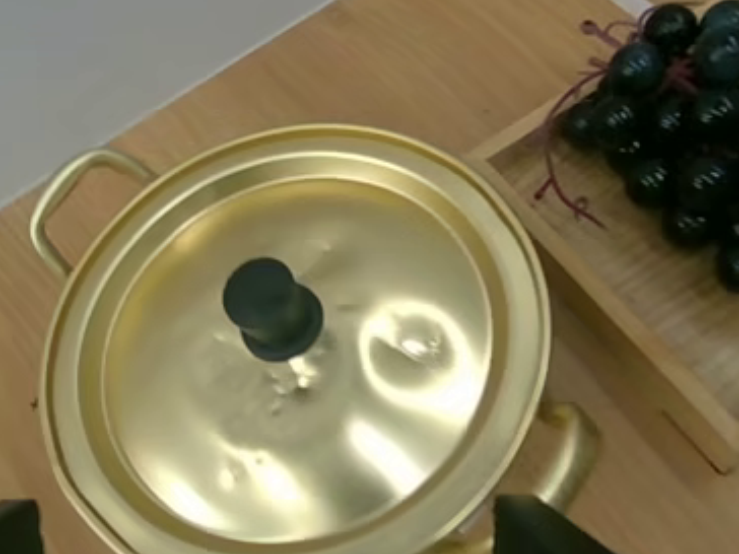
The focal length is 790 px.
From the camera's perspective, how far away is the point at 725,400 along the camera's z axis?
0.285m

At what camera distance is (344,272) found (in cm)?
26.3

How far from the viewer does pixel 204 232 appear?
0.288 m

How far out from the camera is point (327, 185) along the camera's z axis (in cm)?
28.9

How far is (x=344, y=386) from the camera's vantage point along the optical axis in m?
0.242

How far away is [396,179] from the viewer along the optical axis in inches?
11.15

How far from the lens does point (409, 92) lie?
1.301 feet

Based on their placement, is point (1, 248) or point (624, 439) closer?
point (624, 439)

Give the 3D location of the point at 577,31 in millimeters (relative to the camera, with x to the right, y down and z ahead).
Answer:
(101, -120, 396)

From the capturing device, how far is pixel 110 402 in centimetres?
26.3

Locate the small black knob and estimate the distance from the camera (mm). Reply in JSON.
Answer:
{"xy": [273, 307], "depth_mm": 233}

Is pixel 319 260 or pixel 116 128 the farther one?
pixel 116 128

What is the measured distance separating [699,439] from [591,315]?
60 mm

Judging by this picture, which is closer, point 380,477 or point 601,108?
point 380,477

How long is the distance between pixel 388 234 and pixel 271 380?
65mm

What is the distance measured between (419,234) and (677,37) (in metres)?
0.144

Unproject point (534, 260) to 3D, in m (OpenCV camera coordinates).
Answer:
(0.052, -0.005, 0.252)

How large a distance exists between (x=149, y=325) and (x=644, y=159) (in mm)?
197
